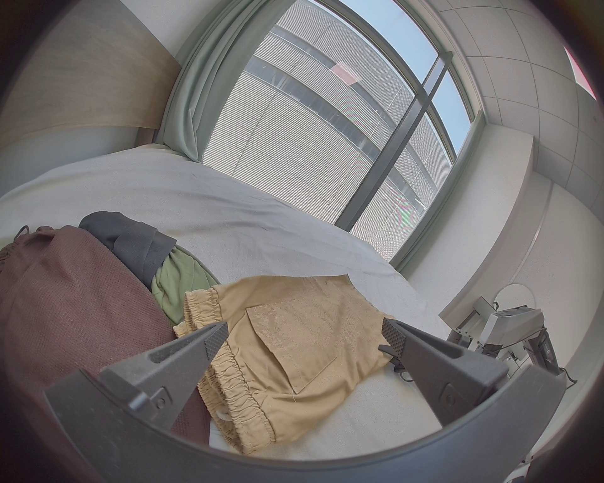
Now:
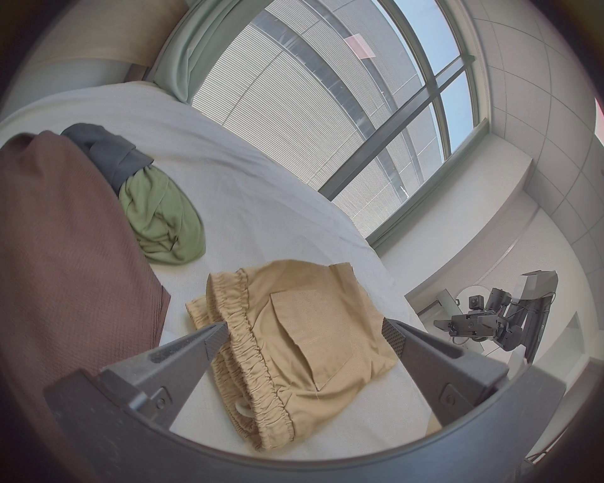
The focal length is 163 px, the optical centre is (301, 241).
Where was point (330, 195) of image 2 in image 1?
[349, 223]
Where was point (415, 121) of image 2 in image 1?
[415, 134]
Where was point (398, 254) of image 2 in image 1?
[426, 269]
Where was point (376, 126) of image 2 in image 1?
[379, 146]
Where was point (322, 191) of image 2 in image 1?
[341, 219]
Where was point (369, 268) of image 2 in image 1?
[399, 296]
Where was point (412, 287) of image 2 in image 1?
[449, 301]
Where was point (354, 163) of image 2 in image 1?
[366, 188]
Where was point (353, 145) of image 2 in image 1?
[361, 169]
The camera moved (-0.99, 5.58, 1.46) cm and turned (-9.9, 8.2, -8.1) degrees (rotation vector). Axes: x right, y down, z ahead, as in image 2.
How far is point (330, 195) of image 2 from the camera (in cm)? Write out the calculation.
Same point in image 1: (349, 223)
Lens distortion: small
Corrected for the turn = (349, 223) rotated by (9.9, -8.2, 8.1) degrees = (330, 200)
Shift in y = 200 − 195 = 5 px, too small to triangulate
Depth by eye ≈ 146.1 cm
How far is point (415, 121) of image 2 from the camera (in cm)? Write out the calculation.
Same point in image 1: (415, 134)
Lens distortion: too large to triangulate
Depth by eye ≈ 117.8 cm
